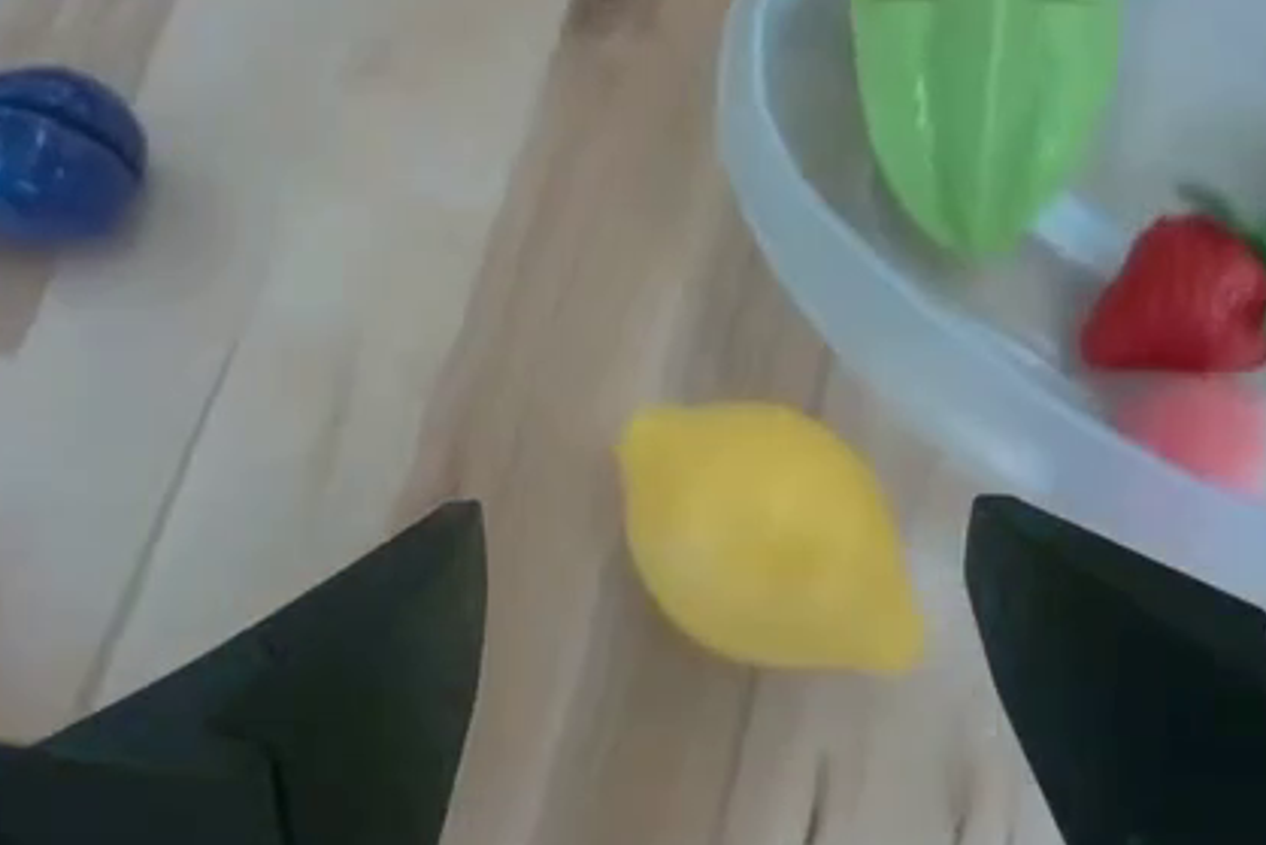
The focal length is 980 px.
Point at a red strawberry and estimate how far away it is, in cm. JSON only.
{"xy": [1179, 298], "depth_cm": 17.8}
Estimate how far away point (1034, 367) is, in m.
0.203
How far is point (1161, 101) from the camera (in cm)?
22.0
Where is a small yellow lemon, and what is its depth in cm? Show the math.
Pixel: (770, 537)
Edge pixels: (625, 537), (898, 537)
Size in the image = 898 - 625 = 273 px
True size: about 4.7 cm
Distance from the camera = focal length * true size / size in the image = 980 * 4.7 / 273 = 16.9 cm
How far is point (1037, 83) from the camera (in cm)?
17.7
